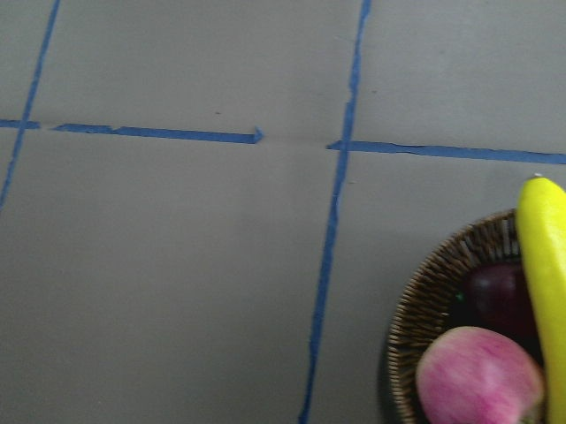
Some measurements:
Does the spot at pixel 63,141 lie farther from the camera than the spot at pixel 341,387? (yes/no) Yes
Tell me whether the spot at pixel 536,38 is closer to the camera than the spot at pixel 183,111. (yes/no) Yes
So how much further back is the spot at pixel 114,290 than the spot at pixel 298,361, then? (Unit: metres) ~0.057 m
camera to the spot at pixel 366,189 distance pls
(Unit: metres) ~0.391 m
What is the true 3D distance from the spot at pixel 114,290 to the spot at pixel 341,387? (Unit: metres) ~0.252 m
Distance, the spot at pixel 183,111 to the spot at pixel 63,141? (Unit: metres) ~0.156 m
